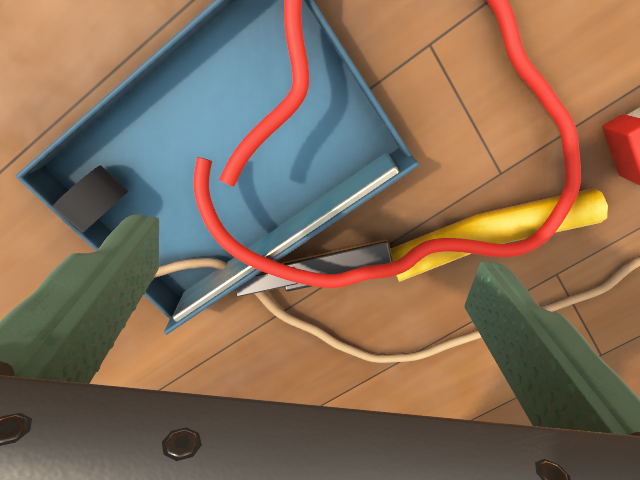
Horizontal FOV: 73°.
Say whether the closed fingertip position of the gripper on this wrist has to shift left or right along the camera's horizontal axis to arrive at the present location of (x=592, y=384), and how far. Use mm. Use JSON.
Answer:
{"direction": "right", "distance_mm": 62}

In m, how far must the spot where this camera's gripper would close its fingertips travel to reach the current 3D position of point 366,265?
0.119

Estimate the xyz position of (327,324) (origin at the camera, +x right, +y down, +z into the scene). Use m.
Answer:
(0.005, 0.061, 0.315)

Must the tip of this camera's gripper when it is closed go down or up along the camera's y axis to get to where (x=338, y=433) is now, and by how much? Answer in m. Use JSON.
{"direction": "down", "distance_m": 0.018}

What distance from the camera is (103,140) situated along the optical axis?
0.815 feet

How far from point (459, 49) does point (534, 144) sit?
0.075 m

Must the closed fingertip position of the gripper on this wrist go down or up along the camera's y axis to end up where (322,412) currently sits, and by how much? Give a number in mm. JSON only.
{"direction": "down", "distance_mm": 16}

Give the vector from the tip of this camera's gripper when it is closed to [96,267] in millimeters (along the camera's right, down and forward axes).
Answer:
(-56, -2, -44)

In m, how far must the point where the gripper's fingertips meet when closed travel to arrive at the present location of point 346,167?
0.121

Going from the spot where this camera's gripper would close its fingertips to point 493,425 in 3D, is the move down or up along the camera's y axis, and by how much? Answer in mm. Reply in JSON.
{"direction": "down", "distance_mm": 20}

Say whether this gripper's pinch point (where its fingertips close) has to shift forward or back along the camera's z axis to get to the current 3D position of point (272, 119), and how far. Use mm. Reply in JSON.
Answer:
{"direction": "forward", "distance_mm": 51}

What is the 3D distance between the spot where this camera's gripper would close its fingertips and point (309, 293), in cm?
15.3

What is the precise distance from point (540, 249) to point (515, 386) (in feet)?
0.649

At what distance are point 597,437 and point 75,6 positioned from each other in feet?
0.899

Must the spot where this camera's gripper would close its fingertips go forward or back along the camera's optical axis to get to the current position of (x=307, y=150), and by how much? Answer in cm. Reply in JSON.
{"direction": "forward", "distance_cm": 10.3}

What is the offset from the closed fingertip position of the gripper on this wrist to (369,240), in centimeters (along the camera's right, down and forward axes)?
(3.2, -0.8, 13.4)

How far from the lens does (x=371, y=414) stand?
6.5cm

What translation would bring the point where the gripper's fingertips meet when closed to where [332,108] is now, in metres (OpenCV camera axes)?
(0.007, -0.083, 0.093)

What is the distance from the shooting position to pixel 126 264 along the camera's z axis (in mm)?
116

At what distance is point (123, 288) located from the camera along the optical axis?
0.115 m
